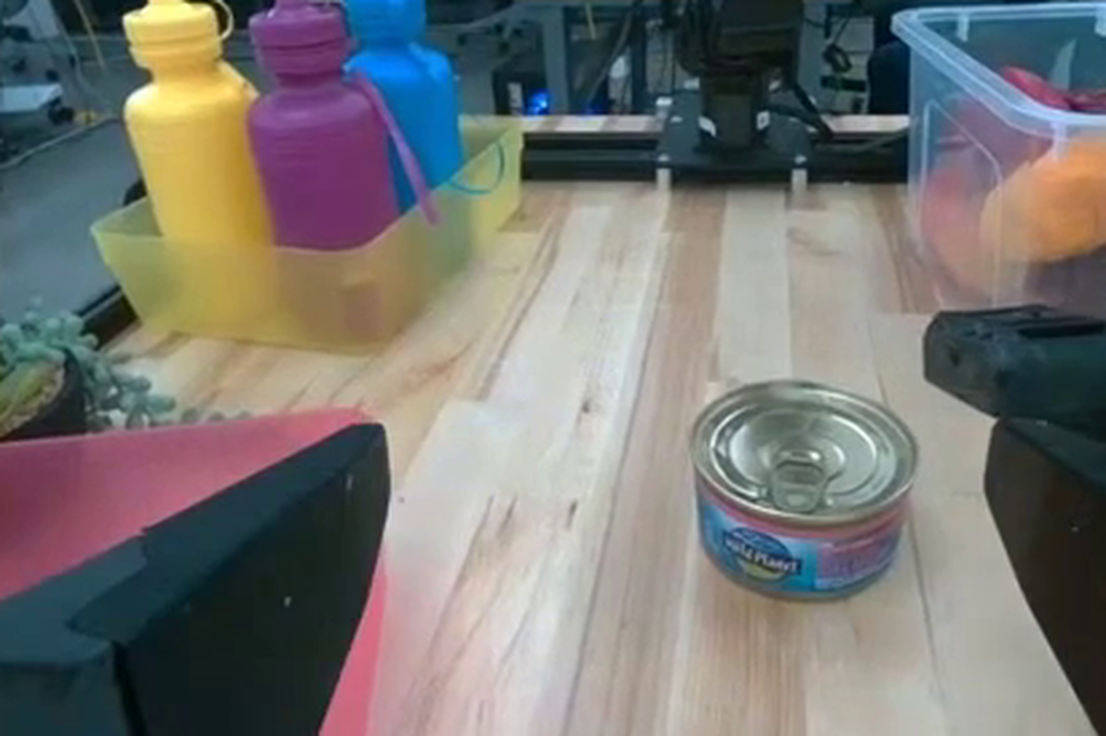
1. Hey, how wide's the tin can at (799, 448), in cm? Number only.
7.9
2. What's the depth of the tin can at (799, 448) in this frame, in cm? Number only.
33.8
